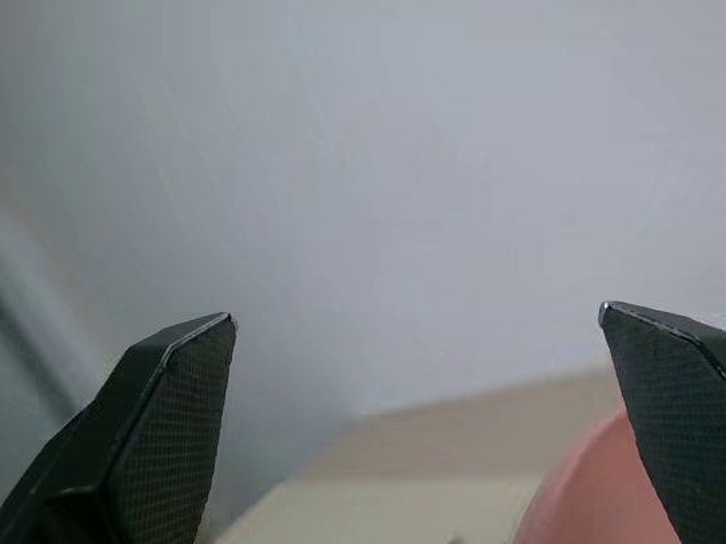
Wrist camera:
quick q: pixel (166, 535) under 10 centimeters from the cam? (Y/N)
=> Y
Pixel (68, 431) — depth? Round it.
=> 6 centimeters
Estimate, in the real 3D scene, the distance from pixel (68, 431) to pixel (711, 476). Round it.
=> 8 centimeters
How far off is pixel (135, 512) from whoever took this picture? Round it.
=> 6 centimeters
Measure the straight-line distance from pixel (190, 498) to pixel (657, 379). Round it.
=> 7 centimeters
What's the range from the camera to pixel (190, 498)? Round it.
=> 7 centimeters
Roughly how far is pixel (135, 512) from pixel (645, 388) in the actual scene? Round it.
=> 8 centimeters
